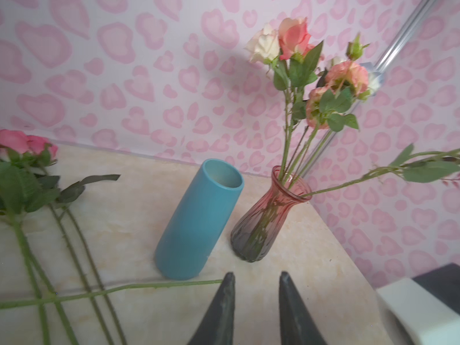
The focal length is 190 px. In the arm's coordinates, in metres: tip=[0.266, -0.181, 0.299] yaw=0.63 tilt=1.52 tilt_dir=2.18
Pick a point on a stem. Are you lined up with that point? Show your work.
Stem: pixel (72, 297)
Going straight down, the gripper lands: below the image
Gap right in the image ≈ -0.131 m
Gap up in the image ≈ 0.100 m
Image right, in the arm's axes = (cos(yaw), sin(yaw)) = (cos(0.63), sin(0.63)) = (0.808, 0.589)
Image up, in the arm's axes = (-sin(yaw), cos(yaw)) = (-0.589, 0.808)
Move = gap right * image right + gap up * image up = -0.131 * (0.808, 0.589) + 0.100 * (-0.589, 0.808) = (-0.165, 0.004) m
Goal = tip + move = (0.266, -0.181) + (-0.165, 0.004) = (0.101, -0.177) m
Distance to move = sqrt((-0.165)^2 + 0.004^2) = 0.165 m
Lined up (within 0.02 m)? 0.165 >= 0.02, so no
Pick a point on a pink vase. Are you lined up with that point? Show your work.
Pink vase: pixel (258, 226)
Going straight down, the gripper lands: below the image
Gap right in the image ≈ 0.115 m
Gap up in the image ≈ 0.260 m
Image right, in the arm's axes = (cos(yaw), sin(yaw)) = (cos(0.63), sin(0.63)) = (0.808, 0.589)
Image up, in the arm's axes = (-sin(yaw), cos(yaw)) = (-0.589, 0.808)
Move = gap right * image right + gap up * image up = 0.115 * (0.808, 0.589) + 0.260 * (-0.589, 0.808) = (-0.060, 0.278) m
Goal = tip + move = (0.266, -0.181) + (-0.060, 0.278) = (0.206, 0.097) m
Distance to move = sqrt((-0.060)^2 + 0.278^2) = 0.284 m
Lined up (within 0.02 m)? 0.284 >= 0.02, so no
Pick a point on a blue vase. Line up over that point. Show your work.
Blue vase: pixel (195, 228)
Going straight down, the gripper lands: below the image
Gap right in the image ≈ -0.018 m
Gap up in the image ≈ 0.163 m
Image right, in the arm's axes = (cos(yaw), sin(yaw)) = (cos(0.63), sin(0.63)) = (0.808, 0.589)
Image up, in the arm's axes = (-sin(yaw), cos(yaw)) = (-0.589, 0.808)
Move = gap right * image right + gap up * image up = -0.018 * (0.808, 0.589) + 0.163 * (-0.589, 0.808) = (-0.111, 0.121) m
Goal = tip + move = (0.266, -0.181) + (-0.111, 0.121) = (0.155, -0.060) m
Distance to move = sqrt((-0.111)^2 + 0.121^2) = 0.164 m
Lined up already (within 0.02 m)? 0.164 >= 0.02, so no
